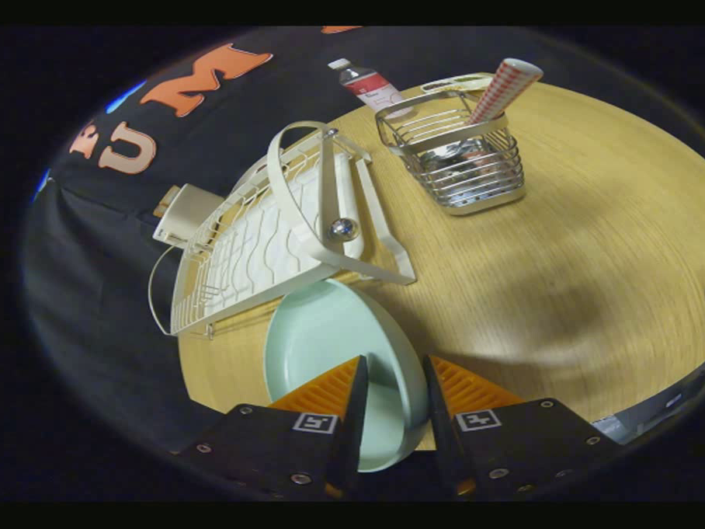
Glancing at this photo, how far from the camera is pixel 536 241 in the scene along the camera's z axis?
13.6cm

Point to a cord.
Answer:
[150, 284]

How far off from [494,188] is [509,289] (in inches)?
3.21

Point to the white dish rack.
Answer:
(269, 233)

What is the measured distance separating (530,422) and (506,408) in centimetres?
1.3

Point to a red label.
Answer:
(369, 85)

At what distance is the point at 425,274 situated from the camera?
0.19 m

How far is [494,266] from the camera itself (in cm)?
15.4

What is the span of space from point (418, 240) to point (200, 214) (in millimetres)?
599

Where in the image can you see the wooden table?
(594,241)

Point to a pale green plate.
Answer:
(326, 339)

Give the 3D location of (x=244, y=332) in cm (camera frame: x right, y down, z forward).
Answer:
(-16.2, 9.7, 31.5)

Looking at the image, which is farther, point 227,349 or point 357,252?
point 227,349

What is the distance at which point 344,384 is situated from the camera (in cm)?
10.7

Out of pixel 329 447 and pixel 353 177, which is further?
pixel 353 177

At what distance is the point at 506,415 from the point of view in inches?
2.30

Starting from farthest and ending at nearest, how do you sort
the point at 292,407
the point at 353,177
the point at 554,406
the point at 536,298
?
the point at 353,177 > the point at 536,298 > the point at 292,407 > the point at 554,406

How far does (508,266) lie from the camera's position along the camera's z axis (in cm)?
14.7

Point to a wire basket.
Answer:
(463, 159)

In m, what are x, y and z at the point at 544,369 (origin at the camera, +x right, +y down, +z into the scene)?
(0.126, 0.067, 0.106)

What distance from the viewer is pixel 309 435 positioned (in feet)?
0.20

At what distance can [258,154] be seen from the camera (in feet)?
2.00

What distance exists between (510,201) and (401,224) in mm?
105
